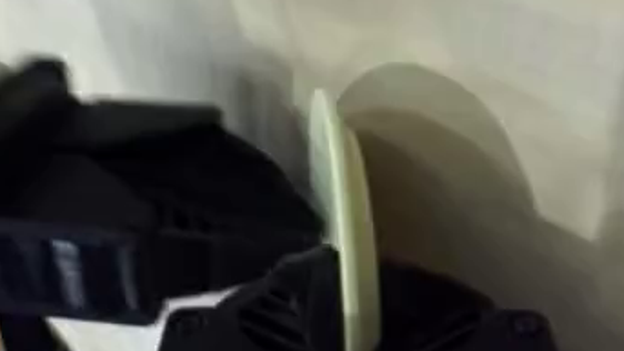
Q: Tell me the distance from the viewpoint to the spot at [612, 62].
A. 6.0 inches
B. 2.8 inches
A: A. 6.0 inches
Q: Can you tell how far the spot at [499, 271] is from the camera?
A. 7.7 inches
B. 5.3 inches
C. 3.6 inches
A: A. 7.7 inches
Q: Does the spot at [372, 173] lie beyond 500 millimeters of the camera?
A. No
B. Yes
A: A. No
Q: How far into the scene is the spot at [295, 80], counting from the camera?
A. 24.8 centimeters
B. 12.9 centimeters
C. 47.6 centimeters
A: A. 24.8 centimeters
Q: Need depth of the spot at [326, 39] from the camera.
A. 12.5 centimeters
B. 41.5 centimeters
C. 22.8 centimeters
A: C. 22.8 centimeters
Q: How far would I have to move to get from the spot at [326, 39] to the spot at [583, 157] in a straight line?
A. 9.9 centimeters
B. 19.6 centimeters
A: A. 9.9 centimeters
